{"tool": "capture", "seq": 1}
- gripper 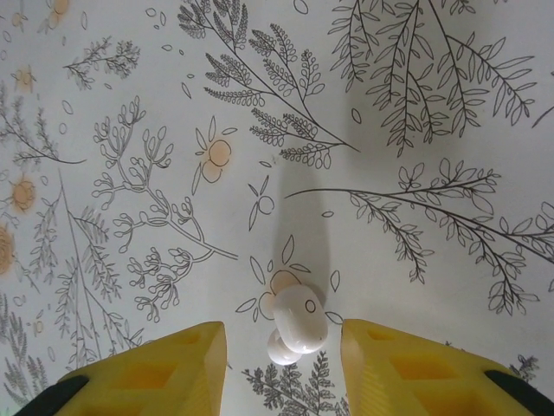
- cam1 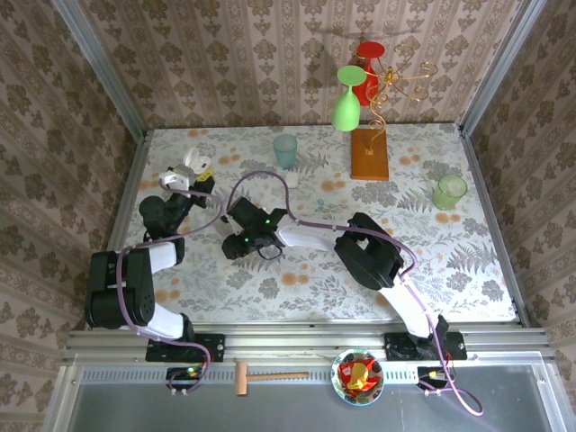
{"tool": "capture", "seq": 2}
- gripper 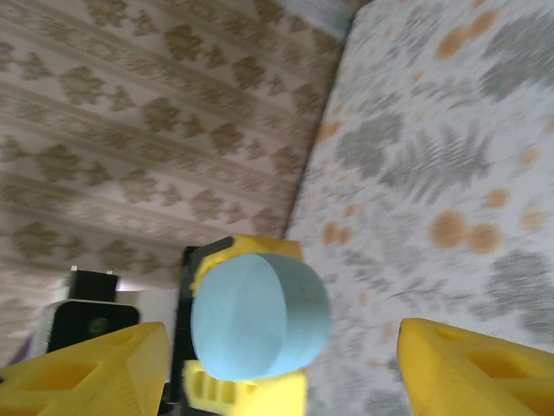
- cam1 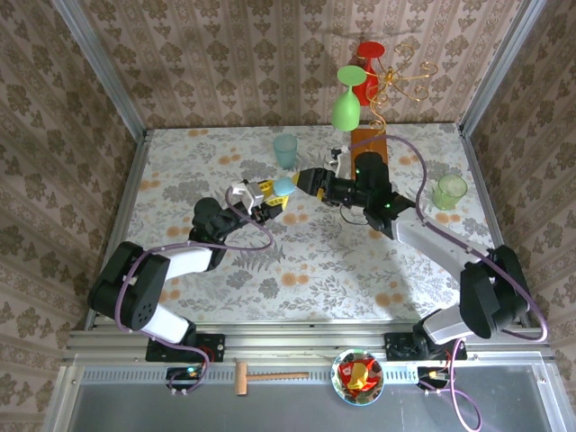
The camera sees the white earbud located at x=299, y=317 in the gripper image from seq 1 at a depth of 11.5cm.
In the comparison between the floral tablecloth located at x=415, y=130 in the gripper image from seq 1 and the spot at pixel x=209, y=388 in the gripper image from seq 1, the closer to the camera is the spot at pixel x=209, y=388 in the gripper image from seq 1.
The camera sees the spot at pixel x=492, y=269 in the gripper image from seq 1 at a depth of 9.4cm.
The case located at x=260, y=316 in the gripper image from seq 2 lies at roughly 10.3cm from the camera.
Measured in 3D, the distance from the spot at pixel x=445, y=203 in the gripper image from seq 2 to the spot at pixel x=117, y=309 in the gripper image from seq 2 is 32.7cm.
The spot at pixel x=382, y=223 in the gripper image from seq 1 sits 10.7cm from the camera.
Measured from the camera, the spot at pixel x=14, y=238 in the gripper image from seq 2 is 57.9cm away.
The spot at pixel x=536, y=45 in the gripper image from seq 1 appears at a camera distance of 9.1cm.
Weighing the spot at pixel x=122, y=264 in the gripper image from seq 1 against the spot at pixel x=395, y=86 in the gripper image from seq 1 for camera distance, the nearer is the spot at pixel x=395, y=86 in the gripper image from seq 1.
